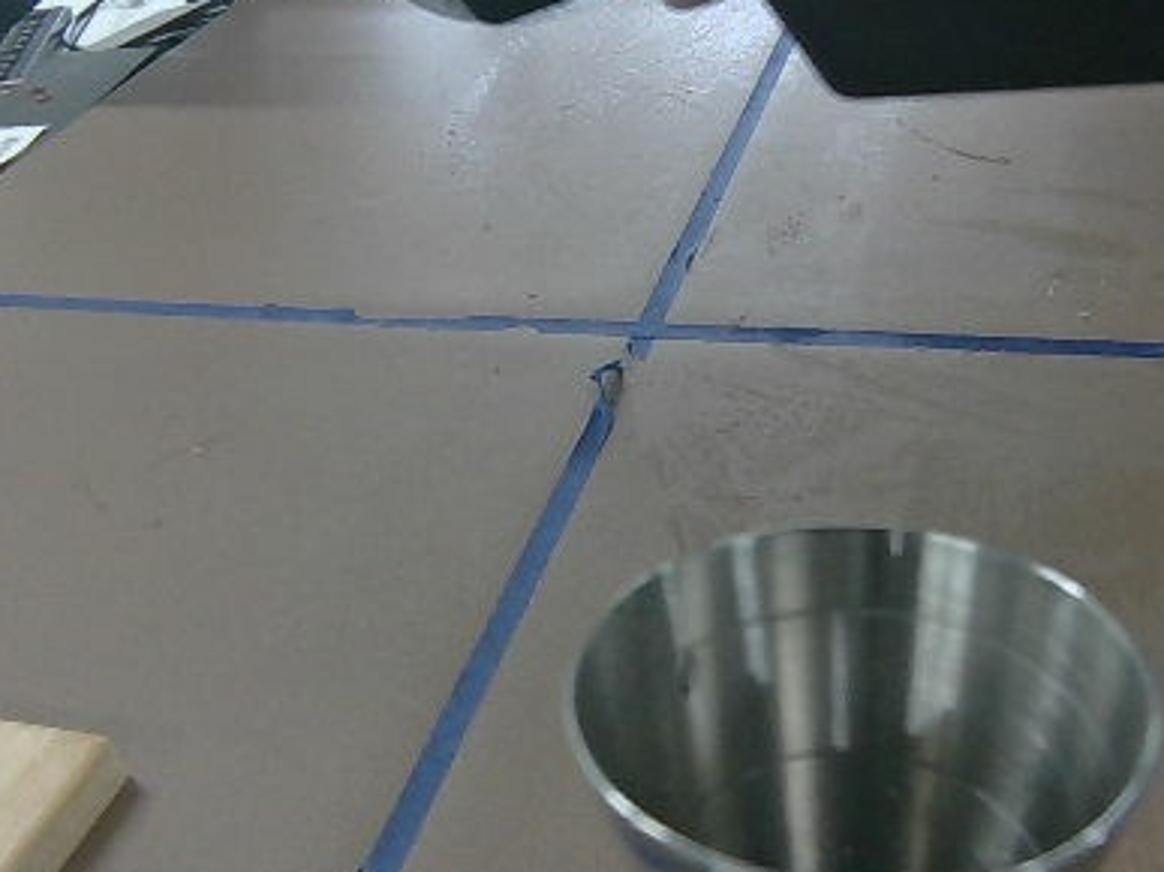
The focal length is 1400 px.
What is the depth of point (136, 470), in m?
0.523
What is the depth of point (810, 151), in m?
0.686
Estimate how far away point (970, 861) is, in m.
0.213
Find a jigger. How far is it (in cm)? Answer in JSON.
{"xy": [870, 747], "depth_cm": 21.6}
